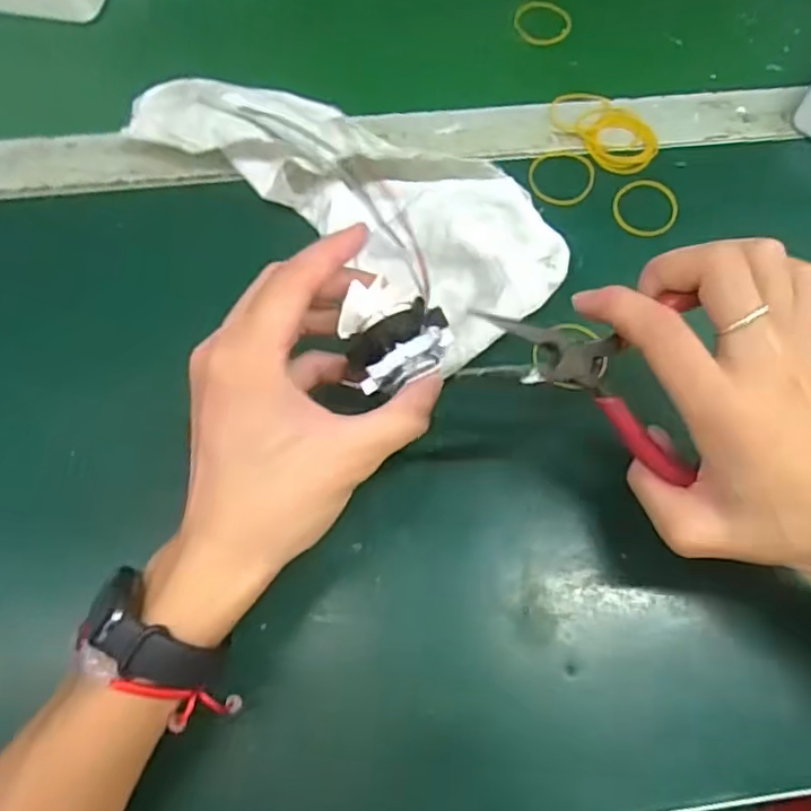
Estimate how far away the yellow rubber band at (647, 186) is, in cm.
40.4
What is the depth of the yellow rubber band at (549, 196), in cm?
40.8
